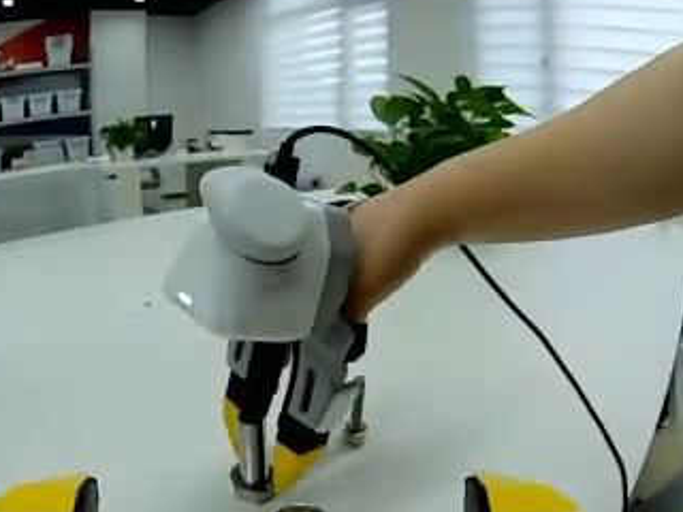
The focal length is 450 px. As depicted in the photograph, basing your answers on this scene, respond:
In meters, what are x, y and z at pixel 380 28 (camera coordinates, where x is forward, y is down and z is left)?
(2.955, -1.624, -0.334)

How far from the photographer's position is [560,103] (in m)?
2.19

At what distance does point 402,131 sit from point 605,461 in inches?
33.20

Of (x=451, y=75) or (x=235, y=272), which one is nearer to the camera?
(x=235, y=272)

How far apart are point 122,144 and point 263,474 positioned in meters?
2.94

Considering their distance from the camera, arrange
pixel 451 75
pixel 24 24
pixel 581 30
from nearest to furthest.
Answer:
pixel 581 30
pixel 451 75
pixel 24 24

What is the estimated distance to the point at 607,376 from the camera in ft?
1.47

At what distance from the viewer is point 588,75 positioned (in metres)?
2.05

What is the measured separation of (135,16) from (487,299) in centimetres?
463.1

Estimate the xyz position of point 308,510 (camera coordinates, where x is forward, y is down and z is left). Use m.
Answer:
(0.267, 0.169, 0.017)

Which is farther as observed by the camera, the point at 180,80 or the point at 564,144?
the point at 180,80

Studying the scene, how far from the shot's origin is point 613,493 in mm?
276

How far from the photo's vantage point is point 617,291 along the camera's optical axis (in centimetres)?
73.2

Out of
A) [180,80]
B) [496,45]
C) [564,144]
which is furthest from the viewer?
[180,80]

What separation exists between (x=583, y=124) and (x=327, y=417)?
0.708 ft

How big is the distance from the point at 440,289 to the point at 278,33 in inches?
147.38

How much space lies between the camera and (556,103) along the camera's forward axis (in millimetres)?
2213

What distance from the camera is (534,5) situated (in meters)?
2.15

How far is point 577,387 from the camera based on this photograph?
42.4cm

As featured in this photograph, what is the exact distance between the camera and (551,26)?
2118 mm

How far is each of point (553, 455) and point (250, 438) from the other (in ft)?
0.83

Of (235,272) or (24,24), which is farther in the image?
(24,24)

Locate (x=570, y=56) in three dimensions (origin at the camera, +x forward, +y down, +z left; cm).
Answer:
(208.5, -109.0, -129.6)
